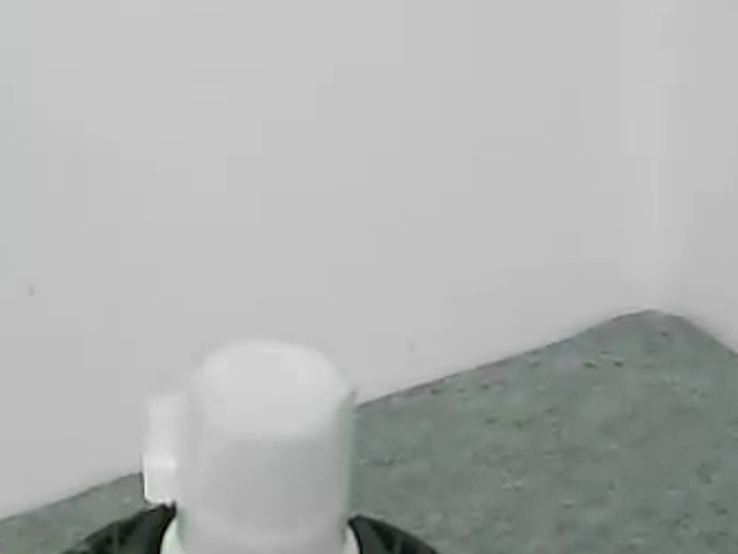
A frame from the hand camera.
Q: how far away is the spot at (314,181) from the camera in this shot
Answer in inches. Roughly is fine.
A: roughly 22 inches
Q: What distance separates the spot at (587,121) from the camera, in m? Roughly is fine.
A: roughly 0.62 metres
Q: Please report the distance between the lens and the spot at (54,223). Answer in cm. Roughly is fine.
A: roughly 50 centimetres
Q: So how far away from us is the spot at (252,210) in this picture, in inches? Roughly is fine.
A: roughly 21 inches
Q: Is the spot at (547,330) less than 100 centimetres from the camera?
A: yes
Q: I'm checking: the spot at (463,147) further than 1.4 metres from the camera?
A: no
